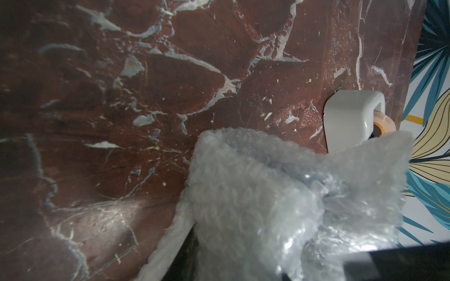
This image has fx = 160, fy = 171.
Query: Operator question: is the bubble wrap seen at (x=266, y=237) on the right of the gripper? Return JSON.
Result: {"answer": true}
